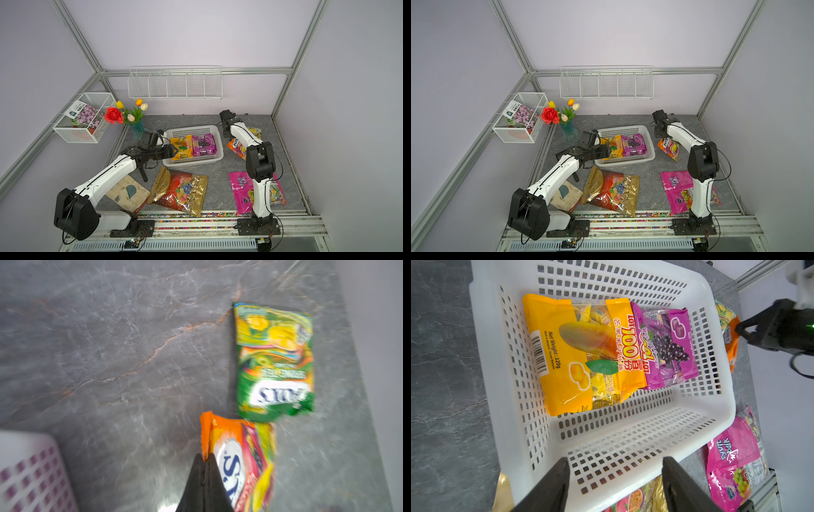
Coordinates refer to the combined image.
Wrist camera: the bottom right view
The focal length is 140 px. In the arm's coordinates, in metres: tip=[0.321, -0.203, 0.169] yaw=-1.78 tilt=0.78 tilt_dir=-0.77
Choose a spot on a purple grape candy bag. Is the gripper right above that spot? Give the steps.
Purple grape candy bag: pixel (673, 347)
Where the gripper would land: (571, 433)
Gap right in the picture ≈ 0.163 m
Gap up in the picture ≈ 0.140 m
Picture right, in the arm's axes = (cos(yaw), sin(yaw)) = (cos(-1.78), sin(-1.78)) = (-0.208, -0.978)
Picture up, in the arm's axes = (-sin(yaw), cos(yaw)) = (0.978, -0.208)
Move = gap right × picture right + gap up × picture up = 0.163 × (-0.208, -0.978) + 0.140 × (0.978, -0.208) = (0.103, -0.189) m
New position = tip + move = (0.321, -0.203) + (0.103, -0.189) = (0.424, -0.392) m
Length of the move = √(0.103² + (-0.189)²) = 0.215 m
Lined up (within 0.02 m)? 0.215 ≥ 0.02, so no
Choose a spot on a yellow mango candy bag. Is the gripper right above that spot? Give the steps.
Yellow mango candy bag: pixel (564, 351)
Where the gripper would land: (571, 433)
Gap right in the picture ≈ -0.026 m
Gap up in the picture ≈ 0.099 m
Picture right, in the arm's axes = (cos(yaw), sin(yaw)) = (cos(-1.78), sin(-1.78)) = (-0.208, -0.978)
Picture up, in the arm's axes = (-sin(yaw), cos(yaw)) = (0.978, -0.208)
Move = gap right × picture right + gap up × picture up = -0.026 × (-0.208, -0.978) + 0.099 × (0.978, -0.208) = (0.102, 0.005) m
New position = tip + move = (0.321, -0.203) + (0.102, 0.005) = (0.423, -0.198) m
Length of the move = √(0.102² + 0.005²) = 0.102 m
Lined up (within 0.02 m)? 0.102 ≥ 0.02, so no
